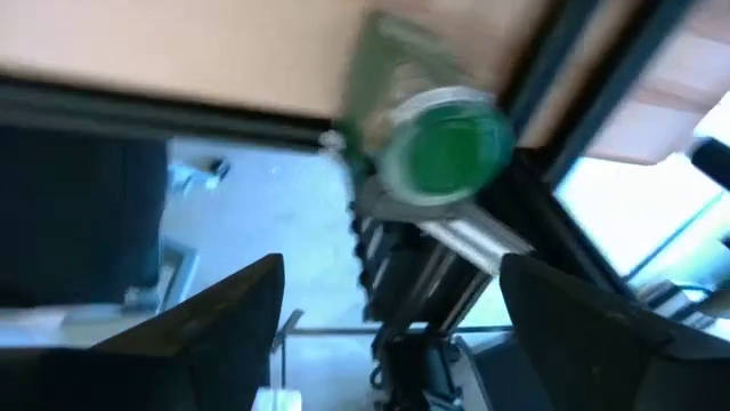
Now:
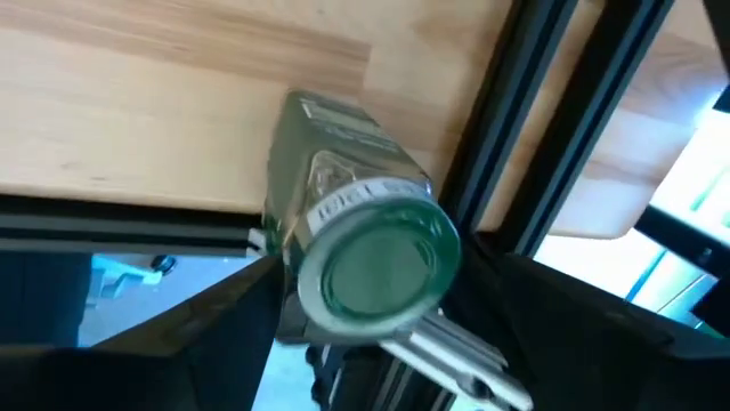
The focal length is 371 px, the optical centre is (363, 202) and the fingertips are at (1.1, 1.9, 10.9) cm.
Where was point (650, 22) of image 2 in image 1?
out of view
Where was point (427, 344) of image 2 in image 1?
[469, 230]
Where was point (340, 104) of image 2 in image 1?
[412, 23]
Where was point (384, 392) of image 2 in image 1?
[420, 284]
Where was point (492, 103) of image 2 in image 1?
[551, 25]
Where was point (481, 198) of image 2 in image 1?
[530, 114]
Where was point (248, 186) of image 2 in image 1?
[324, 94]
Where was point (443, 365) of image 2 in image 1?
[480, 248]
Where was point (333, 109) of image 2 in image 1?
[407, 30]
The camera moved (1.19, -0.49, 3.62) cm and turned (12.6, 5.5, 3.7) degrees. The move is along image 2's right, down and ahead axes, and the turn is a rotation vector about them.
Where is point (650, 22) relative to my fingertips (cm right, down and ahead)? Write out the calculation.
Same point in image 1: out of view, so can't triangulate
Estimated depth ≈ 18.2 cm
Right of the camera ≈ 14.3 cm
Down from the camera ≈ -9.0 cm
Offset = (right, down, depth) - fingertips = (14.3, -9.0, 18.2) - (1.1, 1.9, 10.9) = (13.2, -10.9, 7.3) cm
Would closing now pinch that exact spot? no
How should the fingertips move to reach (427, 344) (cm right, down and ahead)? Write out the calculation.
Same point in image 1: (469, 230)
Lens distortion: small
Corrected for the turn = (469, 230) rotated by (-12.6, -5.5, -3.7) degrees = (439, 307)
Disparity in y = 307 - 344 = -37 px
Pixels from centre = 307 - 202 = 105 px
Depth = (focal length · move down - pixels from centre · move ahead) / disparity = (371 · (-0.49) - 105 · 3.62) / (-37) = (-181.79 - 380.1) / (-37) = -561.89 / (-37) = 15.2 cm
Right of the camera = (x - centre x) · depth / focal length = (427 - 363) · 15.2 / 371 = 2.6 cm
Down from the camera = (y - centre y) · depth / focal length = (344 - 202) · 15.2 / 371 = 5.8 cm
Offset = (right, down, depth) - fingertips = (2.6, 5.8, 15.2) - (1.1, 1.9, 10.9) = (1.5, 3.9, 4.3) cm
Would closing now pinch that exact spot? no
